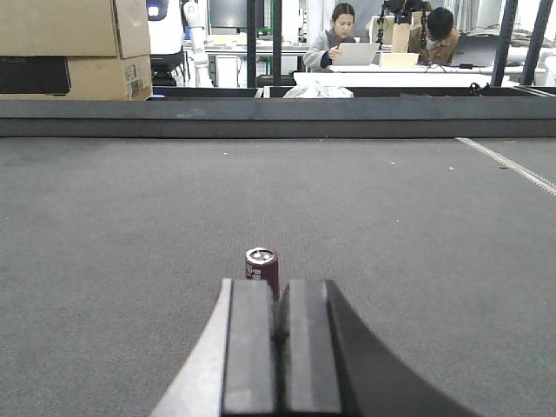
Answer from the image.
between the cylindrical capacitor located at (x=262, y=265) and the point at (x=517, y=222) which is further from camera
the point at (x=517, y=222)
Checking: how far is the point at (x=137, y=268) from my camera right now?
Estimated at 43.9 centimeters.
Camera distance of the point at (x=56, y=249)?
The camera is 47.1 centimeters from the point at (x=56, y=249).
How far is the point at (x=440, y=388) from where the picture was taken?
About 31.7 centimeters.
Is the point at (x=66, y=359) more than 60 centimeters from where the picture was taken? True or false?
false
